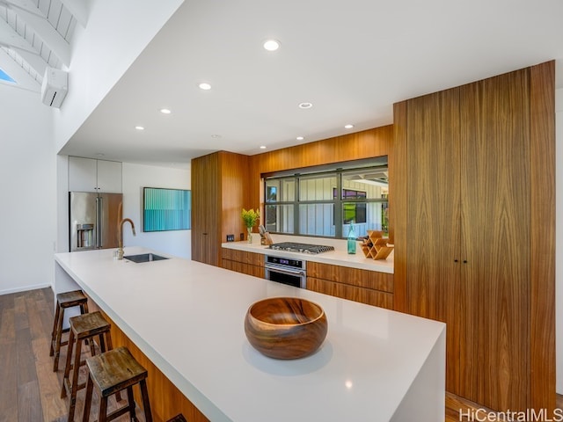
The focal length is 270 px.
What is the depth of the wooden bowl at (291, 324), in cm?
89.2
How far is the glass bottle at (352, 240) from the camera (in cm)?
300.4
